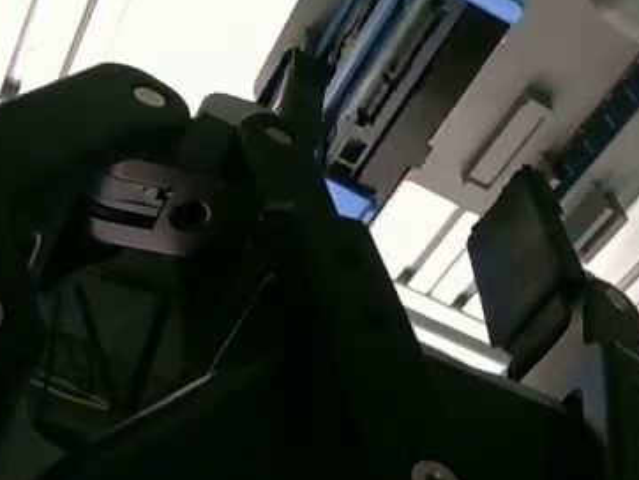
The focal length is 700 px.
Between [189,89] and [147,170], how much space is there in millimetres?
276

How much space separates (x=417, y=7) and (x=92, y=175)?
0.396 ft

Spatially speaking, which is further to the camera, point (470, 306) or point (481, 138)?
point (470, 306)

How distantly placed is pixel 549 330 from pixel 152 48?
282mm

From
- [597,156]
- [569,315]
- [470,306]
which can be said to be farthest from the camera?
[470,306]

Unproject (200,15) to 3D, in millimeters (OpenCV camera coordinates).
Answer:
(-57, -109, 336)

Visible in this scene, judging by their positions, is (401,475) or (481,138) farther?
(481,138)

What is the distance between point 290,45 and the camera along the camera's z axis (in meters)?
0.339

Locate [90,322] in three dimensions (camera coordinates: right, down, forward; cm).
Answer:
(-43.0, 15.3, 136.7)

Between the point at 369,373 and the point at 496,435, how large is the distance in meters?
0.021

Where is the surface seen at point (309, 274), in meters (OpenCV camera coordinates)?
(-0.001, 0.004, 0.083)

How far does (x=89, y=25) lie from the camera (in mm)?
342

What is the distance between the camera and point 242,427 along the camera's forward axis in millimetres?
72

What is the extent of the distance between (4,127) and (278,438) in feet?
0.161

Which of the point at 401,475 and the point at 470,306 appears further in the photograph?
the point at 470,306

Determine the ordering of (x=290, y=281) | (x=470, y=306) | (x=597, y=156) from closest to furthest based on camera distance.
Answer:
(x=290, y=281)
(x=597, y=156)
(x=470, y=306)

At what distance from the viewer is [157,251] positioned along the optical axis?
102 millimetres

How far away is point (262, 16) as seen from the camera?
33.5 cm

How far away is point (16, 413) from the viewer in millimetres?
67

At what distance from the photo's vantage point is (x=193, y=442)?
2.70 inches

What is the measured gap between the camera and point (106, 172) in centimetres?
9.4

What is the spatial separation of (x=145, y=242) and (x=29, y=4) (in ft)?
0.942

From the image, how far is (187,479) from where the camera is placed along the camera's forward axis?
6.5cm
